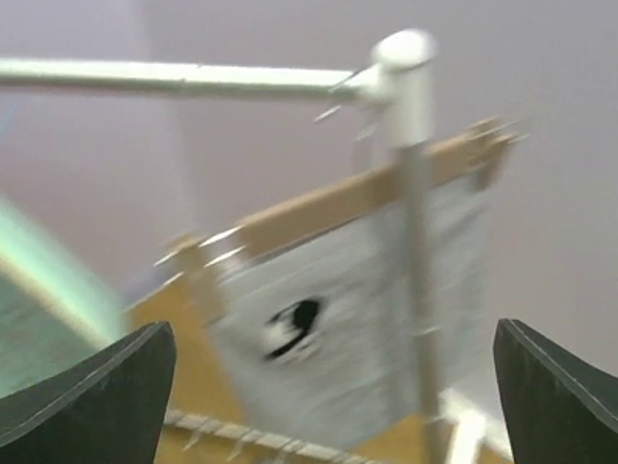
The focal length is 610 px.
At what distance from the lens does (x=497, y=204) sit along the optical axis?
63.1 cm

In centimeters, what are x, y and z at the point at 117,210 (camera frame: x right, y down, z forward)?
(-31.5, -3.5, 103.6)

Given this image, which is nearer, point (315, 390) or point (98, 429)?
point (98, 429)

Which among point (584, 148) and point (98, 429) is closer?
point (98, 429)

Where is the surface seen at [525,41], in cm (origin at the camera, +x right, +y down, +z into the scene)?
(18.9, -16.7, 52.4)

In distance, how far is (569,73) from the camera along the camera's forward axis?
508 mm

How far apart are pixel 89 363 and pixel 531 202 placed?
551 mm

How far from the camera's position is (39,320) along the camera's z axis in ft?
0.835

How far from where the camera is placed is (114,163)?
3.287 ft

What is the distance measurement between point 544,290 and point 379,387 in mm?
226

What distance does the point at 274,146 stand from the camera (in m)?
0.874

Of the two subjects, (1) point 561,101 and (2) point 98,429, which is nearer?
(2) point 98,429

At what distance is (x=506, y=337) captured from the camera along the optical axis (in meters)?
0.130

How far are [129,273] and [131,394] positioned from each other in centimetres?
101.5

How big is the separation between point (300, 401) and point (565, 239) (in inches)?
12.14

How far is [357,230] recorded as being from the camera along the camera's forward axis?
431 millimetres

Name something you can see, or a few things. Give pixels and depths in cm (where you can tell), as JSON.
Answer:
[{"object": "wooden hanger", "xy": [322, 216]}, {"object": "long white clothes rail", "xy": [168, 75], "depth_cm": 40.1}]

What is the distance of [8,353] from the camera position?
286 mm
